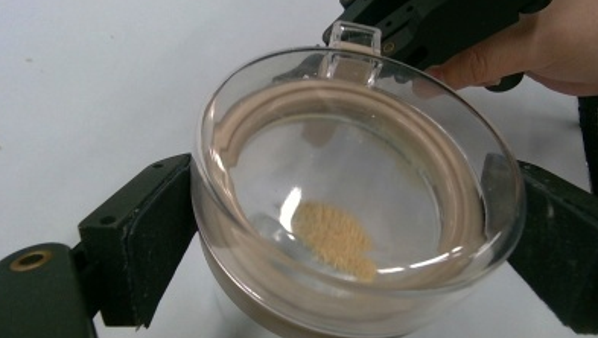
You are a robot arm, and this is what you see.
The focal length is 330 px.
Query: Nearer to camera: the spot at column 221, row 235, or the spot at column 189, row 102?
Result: The spot at column 221, row 235
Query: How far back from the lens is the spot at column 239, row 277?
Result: ~74 mm
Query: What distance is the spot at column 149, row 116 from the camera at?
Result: ~205 mm
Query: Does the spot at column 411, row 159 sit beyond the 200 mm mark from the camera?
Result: No
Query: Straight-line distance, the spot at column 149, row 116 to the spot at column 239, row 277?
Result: ~164 mm
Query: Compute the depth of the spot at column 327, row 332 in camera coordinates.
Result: ~70 mm
